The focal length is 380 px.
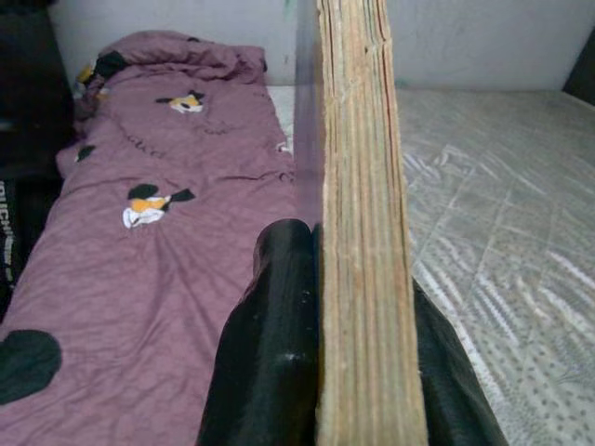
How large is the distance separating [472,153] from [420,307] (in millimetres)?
1039

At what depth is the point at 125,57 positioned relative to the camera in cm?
105.5

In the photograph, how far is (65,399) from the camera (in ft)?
1.292

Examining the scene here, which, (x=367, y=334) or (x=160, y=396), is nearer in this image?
(x=367, y=334)

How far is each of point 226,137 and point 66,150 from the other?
0.491 metres

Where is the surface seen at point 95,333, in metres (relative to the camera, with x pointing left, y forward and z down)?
(0.247, 0.458, 0.132)

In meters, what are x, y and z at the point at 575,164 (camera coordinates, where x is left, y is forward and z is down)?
(-0.742, 1.014, -0.159)

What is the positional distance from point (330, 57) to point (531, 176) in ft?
3.371

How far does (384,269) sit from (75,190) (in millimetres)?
746

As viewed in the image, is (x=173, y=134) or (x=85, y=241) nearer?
(x=85, y=241)

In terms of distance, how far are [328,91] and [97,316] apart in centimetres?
50.3

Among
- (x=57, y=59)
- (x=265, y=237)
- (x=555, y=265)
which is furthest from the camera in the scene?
(x=57, y=59)

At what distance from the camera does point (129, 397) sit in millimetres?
399

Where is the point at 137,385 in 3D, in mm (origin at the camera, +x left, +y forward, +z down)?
(176, 410, 175)

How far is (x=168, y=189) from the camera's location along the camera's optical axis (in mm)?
695

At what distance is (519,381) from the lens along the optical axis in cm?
48.1

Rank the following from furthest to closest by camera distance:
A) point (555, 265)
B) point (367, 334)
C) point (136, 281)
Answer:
point (555, 265)
point (136, 281)
point (367, 334)

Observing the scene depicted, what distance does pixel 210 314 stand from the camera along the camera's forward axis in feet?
1.592

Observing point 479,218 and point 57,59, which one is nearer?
point 479,218

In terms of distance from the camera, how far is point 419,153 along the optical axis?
962 mm

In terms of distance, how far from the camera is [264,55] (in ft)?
3.737

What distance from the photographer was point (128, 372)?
1.384 feet

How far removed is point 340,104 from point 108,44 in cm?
126.9
